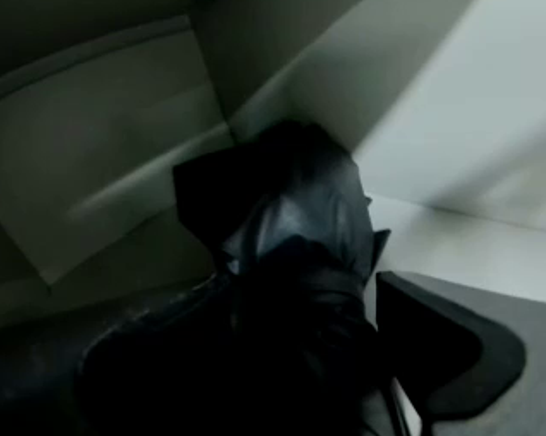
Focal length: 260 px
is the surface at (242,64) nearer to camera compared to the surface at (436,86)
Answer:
no
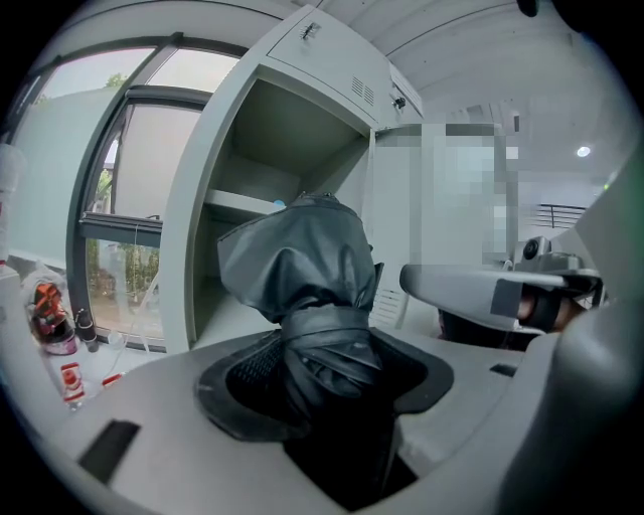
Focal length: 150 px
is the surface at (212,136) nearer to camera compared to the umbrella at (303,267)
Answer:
no
